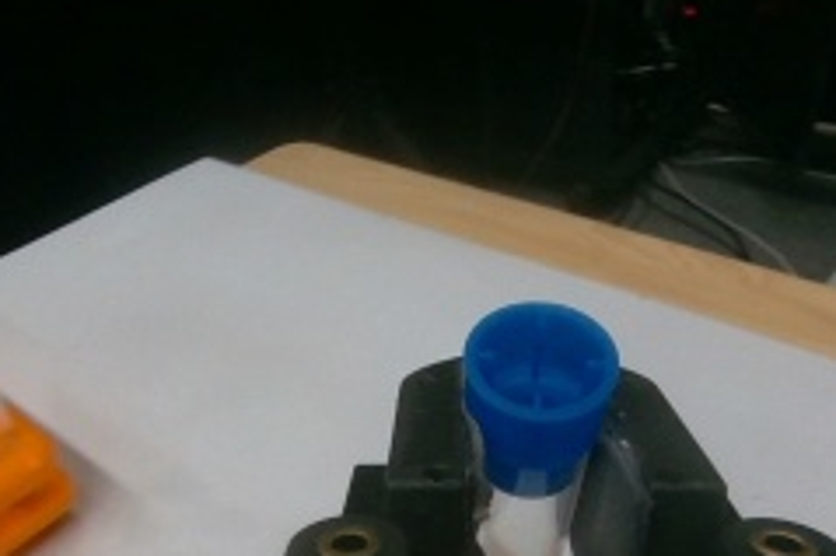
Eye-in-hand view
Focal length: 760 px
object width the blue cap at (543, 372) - 0.6 in.
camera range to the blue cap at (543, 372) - 3.3 in.
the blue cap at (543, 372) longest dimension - 0.8 in.
